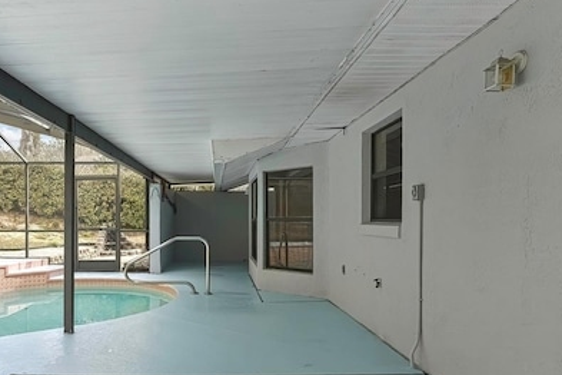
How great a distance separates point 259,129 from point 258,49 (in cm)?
240

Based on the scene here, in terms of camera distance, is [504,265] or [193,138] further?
[193,138]

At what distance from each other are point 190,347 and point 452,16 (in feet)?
10.2

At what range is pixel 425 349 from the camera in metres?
3.24

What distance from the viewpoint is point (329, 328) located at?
4.47 metres

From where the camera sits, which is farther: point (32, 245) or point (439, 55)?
point (32, 245)

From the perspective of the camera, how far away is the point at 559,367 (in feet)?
6.63

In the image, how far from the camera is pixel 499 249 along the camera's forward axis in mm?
2456

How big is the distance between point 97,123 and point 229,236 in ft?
25.7

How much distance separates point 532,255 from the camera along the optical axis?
2.22 m

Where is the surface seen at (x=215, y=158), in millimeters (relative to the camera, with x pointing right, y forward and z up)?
(-1001, 6291, 432)

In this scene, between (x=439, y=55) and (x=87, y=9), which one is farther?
(x=439, y=55)

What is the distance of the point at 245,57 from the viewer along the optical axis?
283 cm

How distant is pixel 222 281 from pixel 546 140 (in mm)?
6468

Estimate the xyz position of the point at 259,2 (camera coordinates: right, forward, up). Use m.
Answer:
(-0.12, 2.12, 0.90)

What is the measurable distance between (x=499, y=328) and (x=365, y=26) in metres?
1.77

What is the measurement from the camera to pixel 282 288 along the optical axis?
6.71 m

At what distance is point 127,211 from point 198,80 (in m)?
7.62

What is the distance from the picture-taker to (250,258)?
8.78 metres

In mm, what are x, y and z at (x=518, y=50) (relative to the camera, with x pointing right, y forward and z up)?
(1151, 2362, 672)

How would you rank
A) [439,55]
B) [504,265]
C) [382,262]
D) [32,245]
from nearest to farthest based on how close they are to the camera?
1. [504,265]
2. [439,55]
3. [382,262]
4. [32,245]

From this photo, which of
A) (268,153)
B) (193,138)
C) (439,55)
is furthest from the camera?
(268,153)

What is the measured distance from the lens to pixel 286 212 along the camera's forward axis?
682 centimetres
